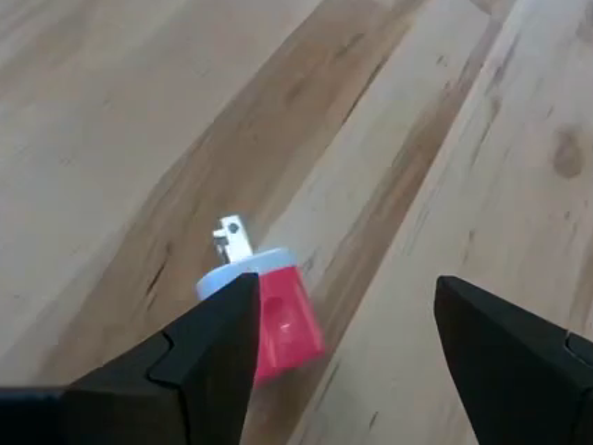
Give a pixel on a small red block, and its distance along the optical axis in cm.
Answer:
(279, 326), 13.6 cm

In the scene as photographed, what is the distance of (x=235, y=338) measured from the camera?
8.2 cm

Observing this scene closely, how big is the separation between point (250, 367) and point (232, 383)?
14 millimetres

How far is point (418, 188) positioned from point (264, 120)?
0.249 feet

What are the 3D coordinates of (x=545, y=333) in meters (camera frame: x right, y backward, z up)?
(0.041, -0.073, -0.018)

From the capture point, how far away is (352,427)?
0.522 feet

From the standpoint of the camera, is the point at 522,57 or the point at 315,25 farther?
the point at 522,57

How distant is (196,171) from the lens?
0.577 feet

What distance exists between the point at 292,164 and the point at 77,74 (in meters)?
0.09

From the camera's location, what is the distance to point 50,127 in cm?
16.5

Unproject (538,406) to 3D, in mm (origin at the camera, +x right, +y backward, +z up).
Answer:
(35, -64, -27)

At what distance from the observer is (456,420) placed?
0.17 m

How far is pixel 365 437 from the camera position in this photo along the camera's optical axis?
6.28 inches

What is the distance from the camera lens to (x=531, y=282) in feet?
0.68

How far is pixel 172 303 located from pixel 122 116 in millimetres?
76

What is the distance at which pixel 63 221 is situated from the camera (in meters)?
0.15

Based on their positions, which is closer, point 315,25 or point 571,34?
point 315,25

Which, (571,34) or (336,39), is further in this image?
(571,34)
